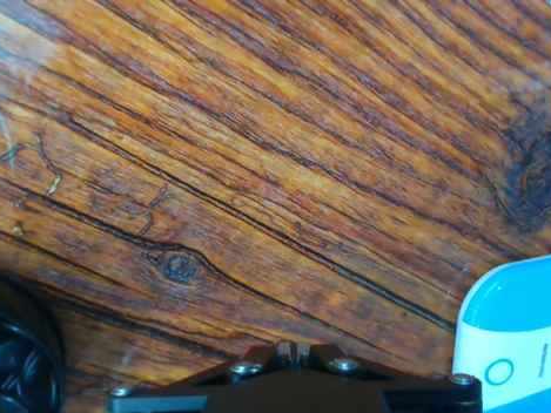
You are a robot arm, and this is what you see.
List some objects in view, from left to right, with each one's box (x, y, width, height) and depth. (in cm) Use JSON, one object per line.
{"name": "black pebble", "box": [18, 373, 37, 38], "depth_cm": 28.3}
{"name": "black pebble", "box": [22, 348, 30, 36], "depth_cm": 28.0}

